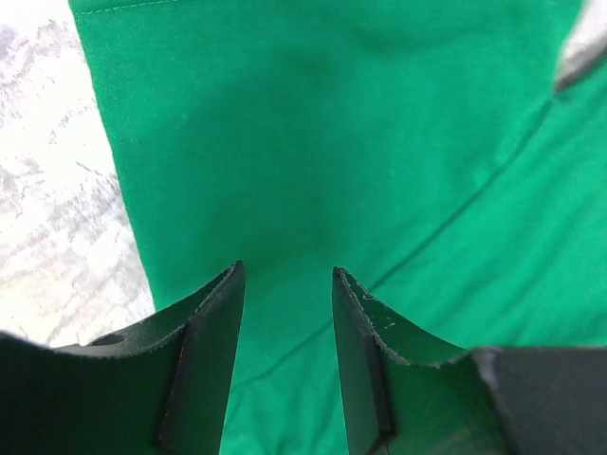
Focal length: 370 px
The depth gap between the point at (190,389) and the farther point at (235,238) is 73mm.
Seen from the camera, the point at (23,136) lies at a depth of 124mm.
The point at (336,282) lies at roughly 138mm from the camera.
